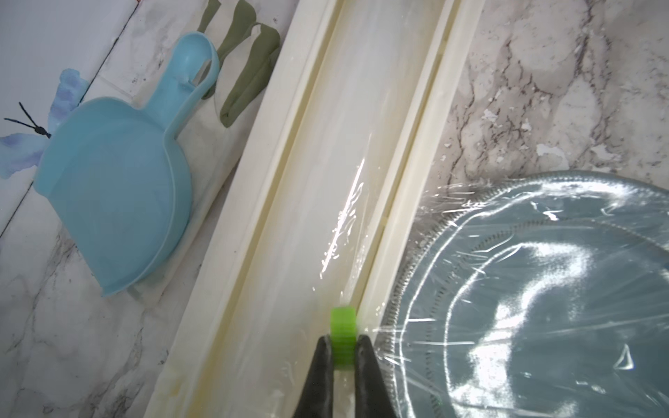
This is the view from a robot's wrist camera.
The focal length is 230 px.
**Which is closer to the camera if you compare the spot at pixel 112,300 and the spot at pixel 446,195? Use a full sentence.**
Between the spot at pixel 112,300 and the spot at pixel 446,195, the one more in the foreground is the spot at pixel 446,195.

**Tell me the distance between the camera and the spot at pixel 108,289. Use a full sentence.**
The distance between the lens and the spot at pixel 108,289 is 7.9 in.

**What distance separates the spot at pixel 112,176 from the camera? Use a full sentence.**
The spot at pixel 112,176 lies at roughly 8.3 in from the camera.

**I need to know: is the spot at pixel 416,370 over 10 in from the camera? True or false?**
false

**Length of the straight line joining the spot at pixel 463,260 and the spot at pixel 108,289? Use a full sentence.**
The vector from the spot at pixel 463,260 to the spot at pixel 108,289 has a length of 11.4 in.

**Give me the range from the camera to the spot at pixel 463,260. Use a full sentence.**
The spot at pixel 463,260 lies at roughly 6.5 in from the camera.

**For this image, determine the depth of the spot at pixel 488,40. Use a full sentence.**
Along the camera's viewing axis, the spot at pixel 488,40 is 7.2 in out.

